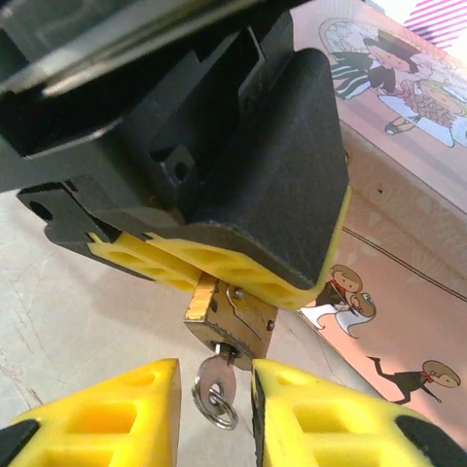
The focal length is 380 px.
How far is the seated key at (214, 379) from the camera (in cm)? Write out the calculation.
Physical span ≈ 1.7 cm
Endpoints: (214, 355), (215, 424)
Apparent span = √((215 − 214)² + (424 − 355)²) = 69 px
Depth = focal length × physical span / apparent span = 380 × 1.7 / 69 = 9.4 cm
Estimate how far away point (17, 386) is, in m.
0.131
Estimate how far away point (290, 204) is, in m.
0.076
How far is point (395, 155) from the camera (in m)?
0.130
